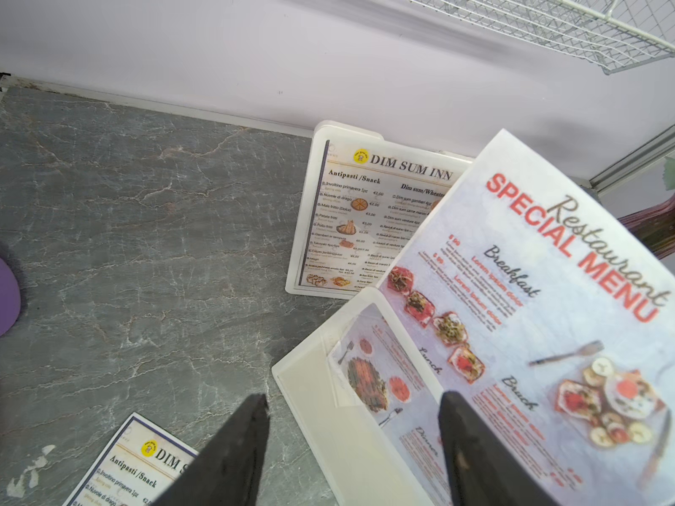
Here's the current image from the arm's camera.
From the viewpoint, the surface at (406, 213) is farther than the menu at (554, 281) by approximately 5.9 inches.
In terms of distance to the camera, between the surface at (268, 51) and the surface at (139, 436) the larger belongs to the surface at (268, 51).
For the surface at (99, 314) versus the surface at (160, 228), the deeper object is the surface at (160, 228).
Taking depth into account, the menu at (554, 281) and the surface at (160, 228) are 16.2 inches apart.
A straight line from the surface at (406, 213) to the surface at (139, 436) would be 13.3 inches long.
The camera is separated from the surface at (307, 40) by 15.6 inches.
